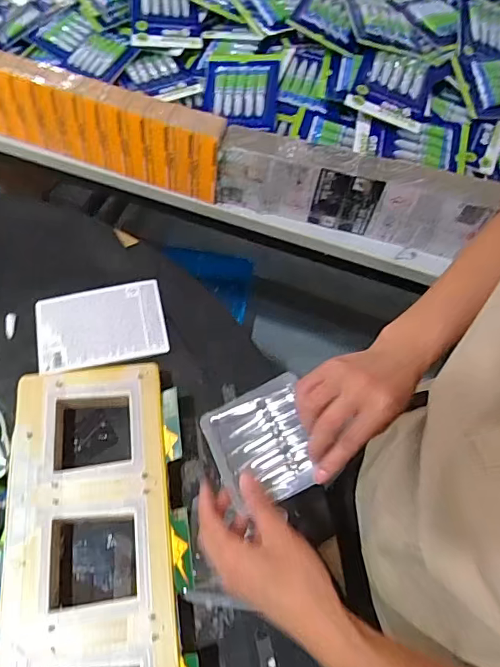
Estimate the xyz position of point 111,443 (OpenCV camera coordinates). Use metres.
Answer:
(-0.167, 0.132, 0.562)

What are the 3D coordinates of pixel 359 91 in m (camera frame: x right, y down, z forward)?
(0.155, -0.350, 0.733)

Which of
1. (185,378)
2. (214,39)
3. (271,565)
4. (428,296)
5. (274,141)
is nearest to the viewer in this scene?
(271,565)

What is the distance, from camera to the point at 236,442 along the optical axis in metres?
0.451

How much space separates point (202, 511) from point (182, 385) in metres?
0.226

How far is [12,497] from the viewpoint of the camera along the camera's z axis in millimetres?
490

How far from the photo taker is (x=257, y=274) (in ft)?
5.112

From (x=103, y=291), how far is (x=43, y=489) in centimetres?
28.1

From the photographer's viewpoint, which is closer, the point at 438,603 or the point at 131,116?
the point at 438,603

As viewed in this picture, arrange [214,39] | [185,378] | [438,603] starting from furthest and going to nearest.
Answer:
[214,39], [185,378], [438,603]

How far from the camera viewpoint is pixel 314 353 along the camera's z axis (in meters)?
1.557

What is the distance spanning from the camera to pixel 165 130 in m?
0.685

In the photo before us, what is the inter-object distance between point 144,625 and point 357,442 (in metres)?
0.267

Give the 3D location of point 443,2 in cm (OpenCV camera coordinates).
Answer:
(32.7, -56.7, 89.0)

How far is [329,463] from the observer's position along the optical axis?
0.403 metres

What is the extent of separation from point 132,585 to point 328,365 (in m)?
0.309

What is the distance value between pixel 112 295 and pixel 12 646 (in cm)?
42.2

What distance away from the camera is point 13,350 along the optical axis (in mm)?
610

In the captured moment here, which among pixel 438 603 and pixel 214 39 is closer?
pixel 438 603

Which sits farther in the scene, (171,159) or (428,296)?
(171,159)

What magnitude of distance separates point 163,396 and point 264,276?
41.34 inches

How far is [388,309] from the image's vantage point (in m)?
1.560

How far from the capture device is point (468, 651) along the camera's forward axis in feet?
1.255
